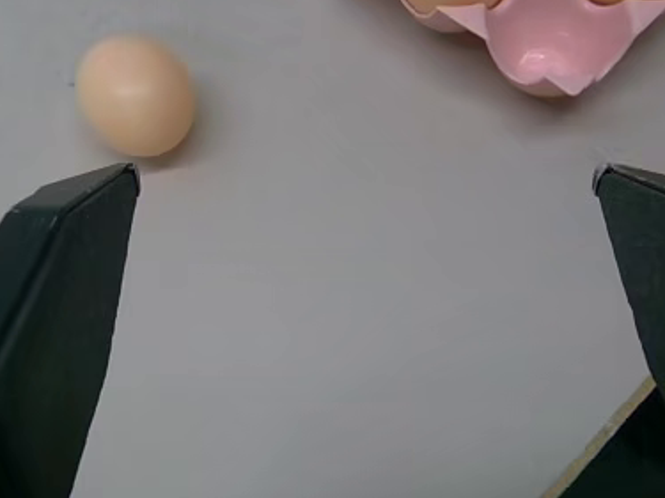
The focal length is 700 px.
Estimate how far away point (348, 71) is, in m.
0.268
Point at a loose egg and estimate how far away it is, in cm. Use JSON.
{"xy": [137, 94], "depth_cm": 22.5}
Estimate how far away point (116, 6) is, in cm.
29.7
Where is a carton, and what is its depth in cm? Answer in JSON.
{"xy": [541, 45], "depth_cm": 26.1}
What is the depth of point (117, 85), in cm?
22.5
